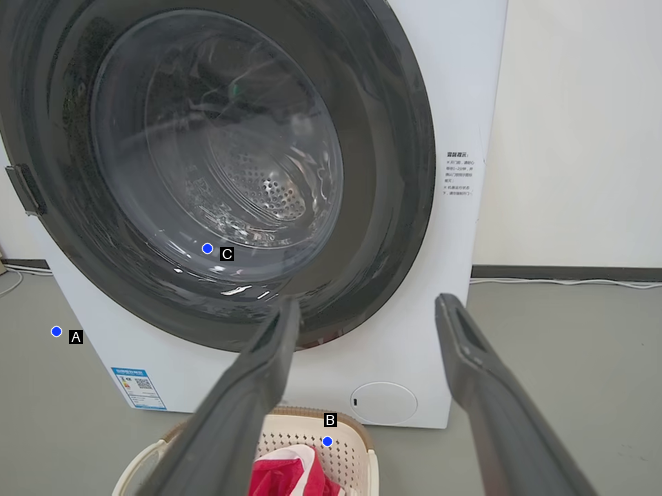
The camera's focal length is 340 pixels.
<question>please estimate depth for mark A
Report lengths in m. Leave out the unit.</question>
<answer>0.967</answer>
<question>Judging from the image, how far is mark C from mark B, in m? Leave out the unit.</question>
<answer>0.319</answer>
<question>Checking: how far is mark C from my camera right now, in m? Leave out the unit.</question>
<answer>0.474</answer>
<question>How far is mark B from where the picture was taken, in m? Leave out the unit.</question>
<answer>0.477</answer>
